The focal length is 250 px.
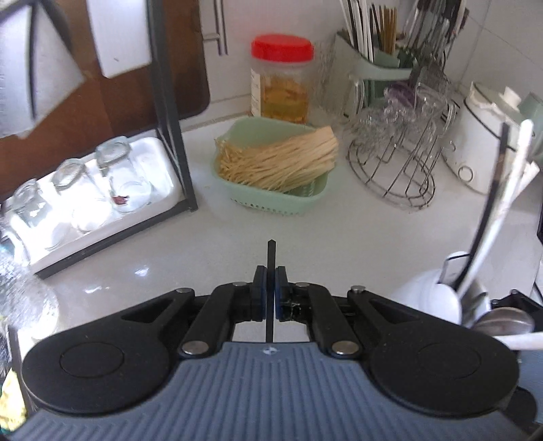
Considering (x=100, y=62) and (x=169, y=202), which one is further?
(x=169, y=202)

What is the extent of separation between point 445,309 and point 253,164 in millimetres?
242

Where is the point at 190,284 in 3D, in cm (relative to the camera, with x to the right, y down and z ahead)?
(-8.5, 7.5, 25.5)

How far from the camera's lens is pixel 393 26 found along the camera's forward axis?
0.315 m

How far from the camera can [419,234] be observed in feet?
1.053

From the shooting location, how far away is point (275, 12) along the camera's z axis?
30.2 cm

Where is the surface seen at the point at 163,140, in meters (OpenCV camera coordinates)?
(-0.164, -0.112, 0.353)

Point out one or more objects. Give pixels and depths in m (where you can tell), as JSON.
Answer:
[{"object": "thin black chopstick", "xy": [272, 258]}, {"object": "white appliance", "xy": [485, 146]}, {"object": "green utensil holder", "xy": [380, 64], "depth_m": 0.380}, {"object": "red-lidded jar", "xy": [282, 78], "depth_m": 0.316}]

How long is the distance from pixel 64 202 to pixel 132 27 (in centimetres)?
22.3

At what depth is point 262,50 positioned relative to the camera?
29.0cm

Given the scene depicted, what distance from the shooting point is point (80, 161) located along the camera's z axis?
0.231 m

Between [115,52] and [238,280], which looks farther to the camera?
[238,280]

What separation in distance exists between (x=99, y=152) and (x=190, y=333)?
0.871 ft

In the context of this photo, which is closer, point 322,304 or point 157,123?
point 322,304

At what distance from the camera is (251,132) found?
0.336 meters

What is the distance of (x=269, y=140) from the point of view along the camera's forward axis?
13.52 inches

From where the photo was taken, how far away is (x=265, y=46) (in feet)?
0.937

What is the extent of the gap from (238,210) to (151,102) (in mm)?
172
